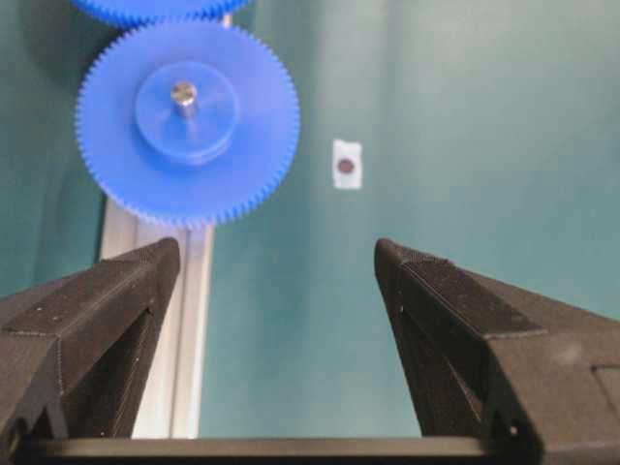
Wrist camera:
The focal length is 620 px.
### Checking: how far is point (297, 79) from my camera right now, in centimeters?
39.7

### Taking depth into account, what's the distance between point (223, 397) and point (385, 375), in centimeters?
9.1

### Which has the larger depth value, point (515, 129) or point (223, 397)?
point (515, 129)

